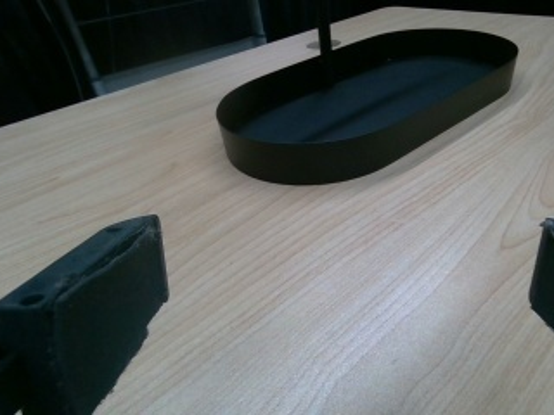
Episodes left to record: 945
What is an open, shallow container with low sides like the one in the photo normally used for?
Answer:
It is normally used for holding or organizing small items.
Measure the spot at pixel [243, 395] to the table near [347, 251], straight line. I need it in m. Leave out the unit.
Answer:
0.085
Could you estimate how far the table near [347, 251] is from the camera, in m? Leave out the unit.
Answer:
0.193
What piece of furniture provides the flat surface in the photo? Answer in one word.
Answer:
Table
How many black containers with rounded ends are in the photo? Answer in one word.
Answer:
One
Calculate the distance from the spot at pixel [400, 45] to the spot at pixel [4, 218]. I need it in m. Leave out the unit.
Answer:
0.404
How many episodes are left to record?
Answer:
There are 945 episodes left to record.
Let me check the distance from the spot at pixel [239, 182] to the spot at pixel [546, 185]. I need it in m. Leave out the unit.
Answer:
0.193
